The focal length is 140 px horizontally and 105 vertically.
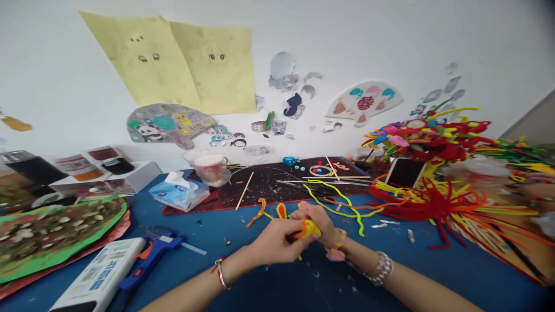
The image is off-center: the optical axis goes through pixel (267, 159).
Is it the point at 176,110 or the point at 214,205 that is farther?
the point at 176,110

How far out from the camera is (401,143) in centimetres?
39.2

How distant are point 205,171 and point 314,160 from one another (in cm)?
46.8

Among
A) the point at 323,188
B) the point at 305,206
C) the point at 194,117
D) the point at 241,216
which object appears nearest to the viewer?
the point at 305,206

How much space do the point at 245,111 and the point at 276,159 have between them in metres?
0.319

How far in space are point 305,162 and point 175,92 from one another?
1.982 feet

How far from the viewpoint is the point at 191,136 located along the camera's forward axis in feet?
1.839

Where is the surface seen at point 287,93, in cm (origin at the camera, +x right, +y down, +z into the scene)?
(7.4, -32.2, 50.7)

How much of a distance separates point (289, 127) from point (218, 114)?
29.4cm

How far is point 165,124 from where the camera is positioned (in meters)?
0.517

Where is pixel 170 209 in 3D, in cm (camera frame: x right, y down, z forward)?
(-28.2, 19.4, 39.9)

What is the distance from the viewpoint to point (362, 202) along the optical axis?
405mm

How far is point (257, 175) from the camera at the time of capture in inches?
22.15

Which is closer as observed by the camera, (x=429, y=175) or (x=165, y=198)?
(x=165, y=198)

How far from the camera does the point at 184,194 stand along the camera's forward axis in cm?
37.8

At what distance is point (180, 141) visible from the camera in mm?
569

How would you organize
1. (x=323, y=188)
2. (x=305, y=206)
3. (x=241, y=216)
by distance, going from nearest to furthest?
(x=305, y=206), (x=241, y=216), (x=323, y=188)

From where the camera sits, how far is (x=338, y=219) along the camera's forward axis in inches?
14.14

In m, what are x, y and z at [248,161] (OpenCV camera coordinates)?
(-0.094, 0.014, 0.672)

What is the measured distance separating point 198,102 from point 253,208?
508 mm

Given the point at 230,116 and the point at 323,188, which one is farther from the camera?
the point at 230,116

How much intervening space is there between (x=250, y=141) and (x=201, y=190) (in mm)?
329

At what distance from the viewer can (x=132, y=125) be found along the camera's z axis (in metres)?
0.510
